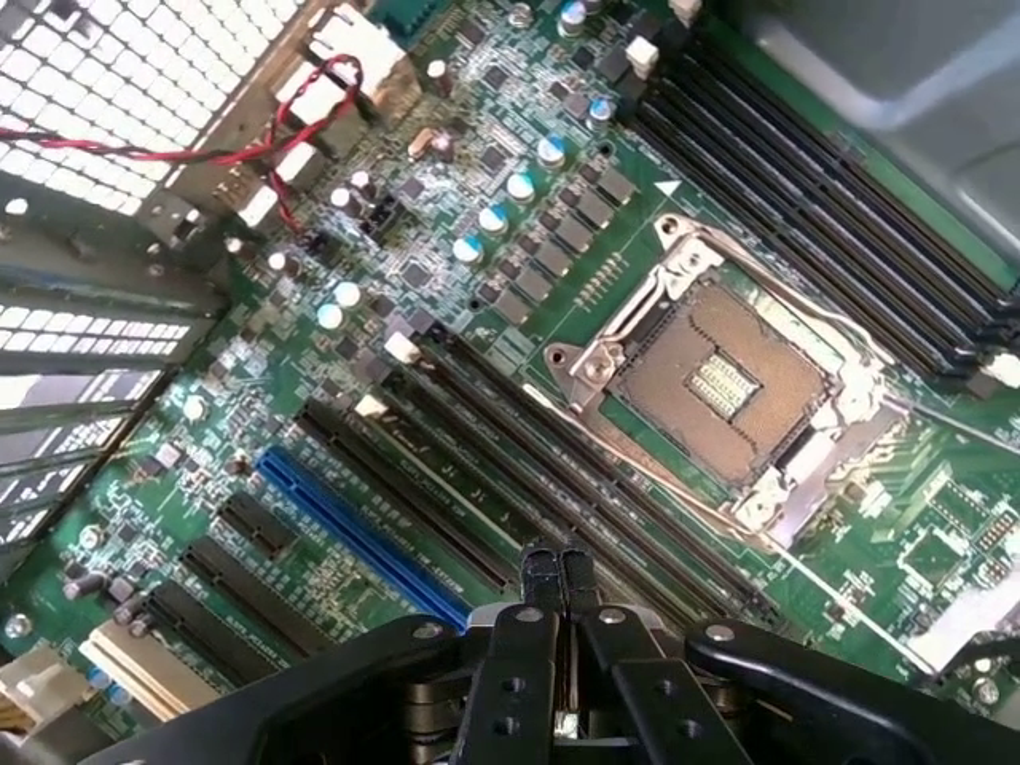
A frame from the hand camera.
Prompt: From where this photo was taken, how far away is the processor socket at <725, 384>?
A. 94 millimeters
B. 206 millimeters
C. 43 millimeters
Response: B.

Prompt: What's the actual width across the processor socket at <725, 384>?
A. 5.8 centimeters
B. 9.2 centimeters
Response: A.

